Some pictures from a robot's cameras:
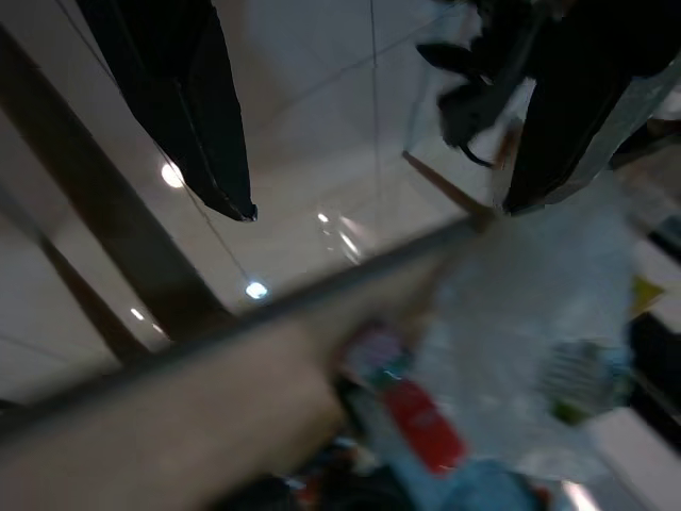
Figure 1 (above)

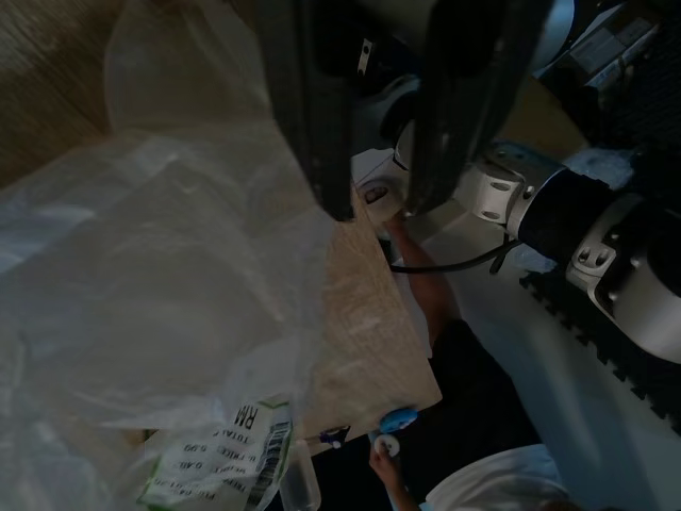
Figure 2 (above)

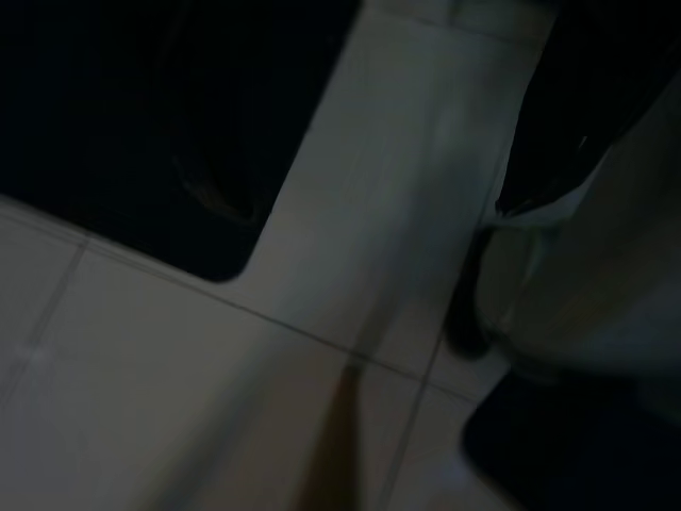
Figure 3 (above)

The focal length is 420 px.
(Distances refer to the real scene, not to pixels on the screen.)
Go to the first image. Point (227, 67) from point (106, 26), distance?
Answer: 25 mm.
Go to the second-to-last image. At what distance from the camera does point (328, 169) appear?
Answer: 74 mm.
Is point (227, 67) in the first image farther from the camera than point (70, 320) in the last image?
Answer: Nope.
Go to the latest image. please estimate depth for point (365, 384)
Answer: 574 mm.
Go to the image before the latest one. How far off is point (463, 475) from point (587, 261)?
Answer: 830 mm.
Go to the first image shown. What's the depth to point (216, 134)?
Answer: 80 mm.
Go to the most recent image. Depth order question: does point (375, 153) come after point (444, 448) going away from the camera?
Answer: Yep.
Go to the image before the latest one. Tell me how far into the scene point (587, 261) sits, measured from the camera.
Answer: 244 mm.
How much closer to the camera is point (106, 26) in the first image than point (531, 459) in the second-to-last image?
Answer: 855 mm.
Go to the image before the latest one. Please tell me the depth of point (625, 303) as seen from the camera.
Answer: 229 mm.
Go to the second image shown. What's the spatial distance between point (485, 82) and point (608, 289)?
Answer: 222 mm.
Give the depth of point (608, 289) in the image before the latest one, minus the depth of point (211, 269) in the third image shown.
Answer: -392 mm.
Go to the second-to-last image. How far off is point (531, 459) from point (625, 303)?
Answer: 839 mm.
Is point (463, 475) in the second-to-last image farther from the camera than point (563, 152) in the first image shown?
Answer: Yep.
